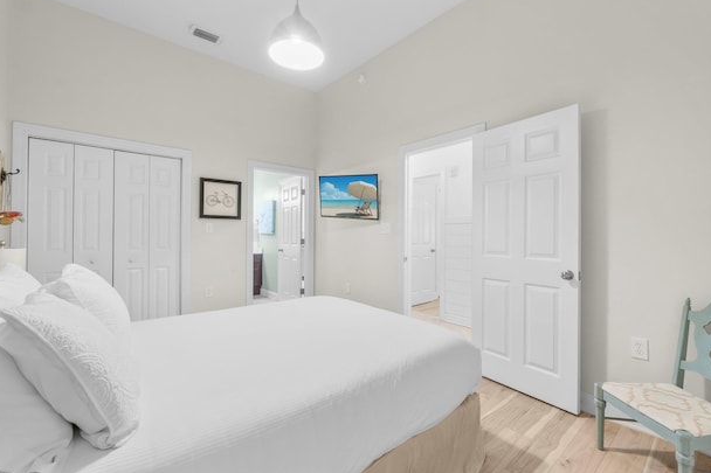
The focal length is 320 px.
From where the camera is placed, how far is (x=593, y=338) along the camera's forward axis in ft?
6.99

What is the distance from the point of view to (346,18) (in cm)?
308

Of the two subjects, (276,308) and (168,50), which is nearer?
(276,308)

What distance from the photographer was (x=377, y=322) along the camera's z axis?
180 cm

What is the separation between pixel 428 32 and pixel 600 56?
1.64 metres

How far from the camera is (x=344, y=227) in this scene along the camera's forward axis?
4.20 m

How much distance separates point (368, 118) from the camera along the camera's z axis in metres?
3.87

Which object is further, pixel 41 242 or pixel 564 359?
pixel 41 242

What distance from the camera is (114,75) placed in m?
3.18

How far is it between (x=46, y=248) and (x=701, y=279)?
4801mm

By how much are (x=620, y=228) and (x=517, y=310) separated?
853 mm

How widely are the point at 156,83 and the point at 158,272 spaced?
199 cm

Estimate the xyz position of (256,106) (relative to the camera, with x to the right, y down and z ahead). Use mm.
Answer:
(-1245, -1635, 4088)

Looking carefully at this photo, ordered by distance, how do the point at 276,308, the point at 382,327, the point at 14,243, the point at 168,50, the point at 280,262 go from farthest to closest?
the point at 280,262 > the point at 168,50 > the point at 14,243 > the point at 276,308 > the point at 382,327

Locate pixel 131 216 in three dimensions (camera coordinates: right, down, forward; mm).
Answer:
(-2274, -200, 3305)

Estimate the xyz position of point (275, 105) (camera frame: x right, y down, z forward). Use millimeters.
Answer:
(-1050, -1718, 4253)

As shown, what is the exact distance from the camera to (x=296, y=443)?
0.95 meters

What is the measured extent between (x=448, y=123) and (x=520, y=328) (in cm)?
191

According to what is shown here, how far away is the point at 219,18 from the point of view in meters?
3.10

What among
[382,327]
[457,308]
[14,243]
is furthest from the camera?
[457,308]

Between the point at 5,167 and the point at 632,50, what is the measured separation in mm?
4628

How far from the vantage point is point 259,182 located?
6203 millimetres

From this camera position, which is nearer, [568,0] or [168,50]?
[568,0]
